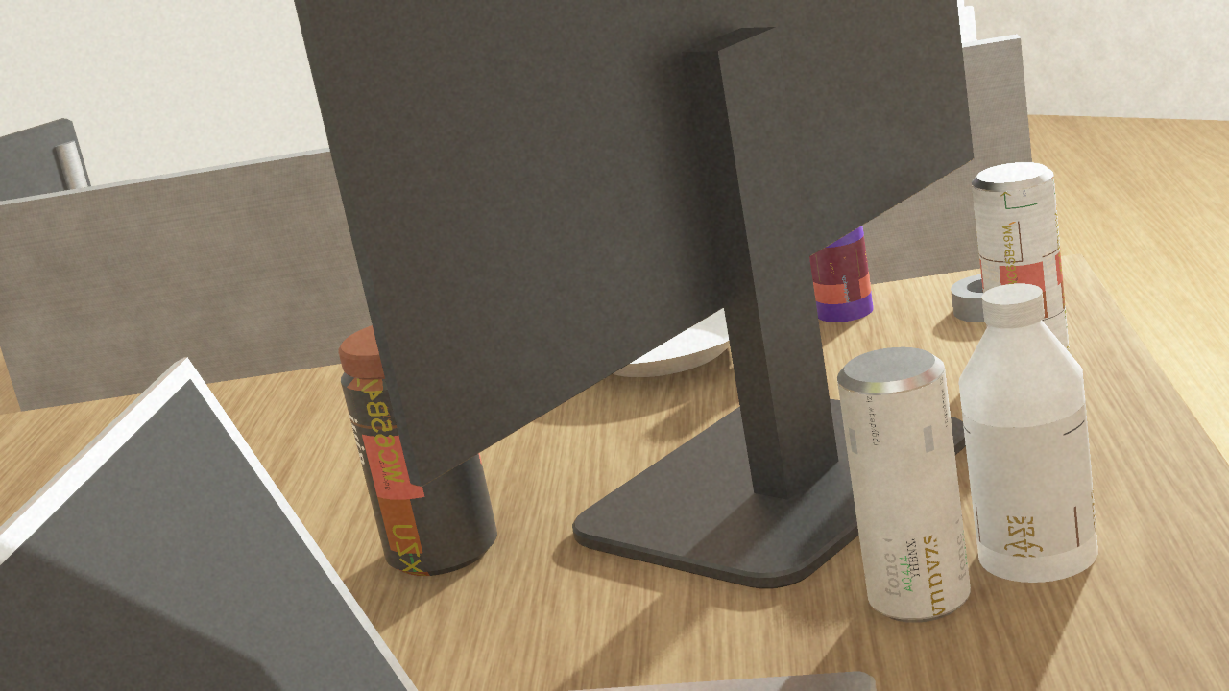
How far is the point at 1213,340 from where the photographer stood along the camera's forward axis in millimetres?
2991

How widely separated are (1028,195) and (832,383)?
0.627ft

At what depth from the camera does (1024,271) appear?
42.95 inches

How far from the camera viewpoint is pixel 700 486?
3.348 ft

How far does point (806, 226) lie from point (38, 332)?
3.221 ft

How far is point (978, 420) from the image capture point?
84.6cm

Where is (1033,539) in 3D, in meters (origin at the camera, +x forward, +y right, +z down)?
(0.854, 0.216, 0.100)

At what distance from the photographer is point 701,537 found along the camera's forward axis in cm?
95.5

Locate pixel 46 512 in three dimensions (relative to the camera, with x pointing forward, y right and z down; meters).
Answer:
(0.652, -0.223, 0.066)

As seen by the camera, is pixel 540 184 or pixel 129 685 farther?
pixel 540 184

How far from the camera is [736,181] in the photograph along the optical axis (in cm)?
91.6

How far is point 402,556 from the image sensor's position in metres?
0.99

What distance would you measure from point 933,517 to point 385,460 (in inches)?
12.77

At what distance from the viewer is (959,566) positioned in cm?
84.1

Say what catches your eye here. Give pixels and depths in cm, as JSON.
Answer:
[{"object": "monitor", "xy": [632, 228], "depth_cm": 89.2}, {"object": "can", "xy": [1021, 235], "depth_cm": 108.2}]

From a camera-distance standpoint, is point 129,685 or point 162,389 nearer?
point 129,685

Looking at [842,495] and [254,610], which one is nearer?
[254,610]

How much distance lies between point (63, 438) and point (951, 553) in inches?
31.36
